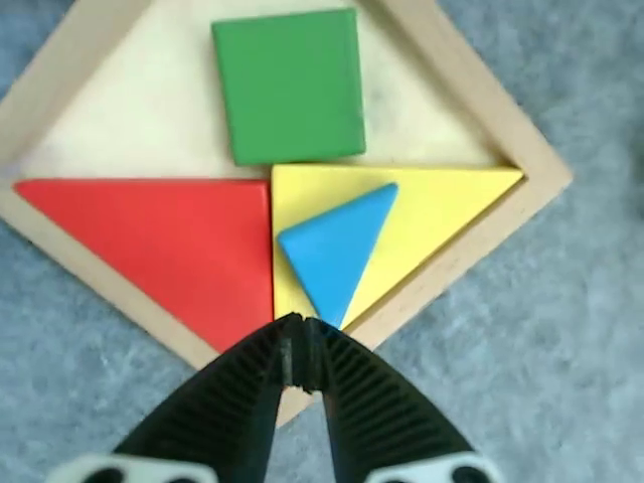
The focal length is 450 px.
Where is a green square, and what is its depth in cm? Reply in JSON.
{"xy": [290, 85], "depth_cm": 11.6}
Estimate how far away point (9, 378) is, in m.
0.15
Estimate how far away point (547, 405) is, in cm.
15.9
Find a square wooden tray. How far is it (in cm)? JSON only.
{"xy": [508, 136], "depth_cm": 12.3}
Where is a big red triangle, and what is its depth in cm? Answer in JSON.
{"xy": [172, 253], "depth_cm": 13.0}
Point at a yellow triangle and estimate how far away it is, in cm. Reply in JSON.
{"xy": [448, 201], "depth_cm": 12.7}
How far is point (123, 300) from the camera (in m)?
0.14
